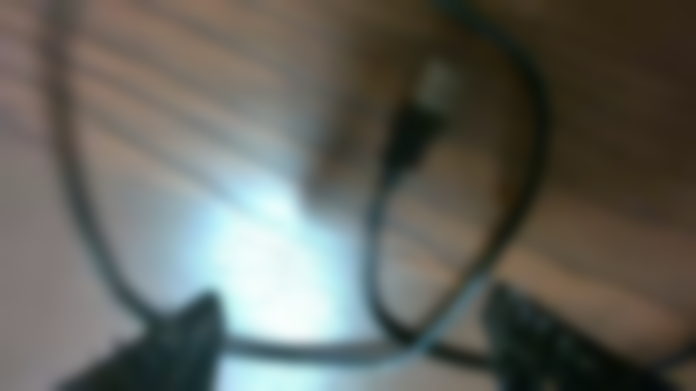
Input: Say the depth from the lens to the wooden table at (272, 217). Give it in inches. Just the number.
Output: 5.4
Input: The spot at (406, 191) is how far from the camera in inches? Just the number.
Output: 5.0
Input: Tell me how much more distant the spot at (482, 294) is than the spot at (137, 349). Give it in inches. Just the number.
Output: 2.8
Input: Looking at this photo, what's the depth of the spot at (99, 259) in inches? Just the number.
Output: 5.9
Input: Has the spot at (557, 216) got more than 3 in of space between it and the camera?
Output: yes
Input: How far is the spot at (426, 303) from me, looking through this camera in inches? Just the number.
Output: 5.5
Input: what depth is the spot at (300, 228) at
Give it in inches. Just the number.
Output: 5.4
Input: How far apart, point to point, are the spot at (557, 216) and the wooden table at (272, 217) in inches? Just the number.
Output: 4.1
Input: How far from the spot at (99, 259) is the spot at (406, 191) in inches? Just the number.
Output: 5.2
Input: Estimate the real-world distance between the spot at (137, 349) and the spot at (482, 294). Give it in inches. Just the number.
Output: 4.6
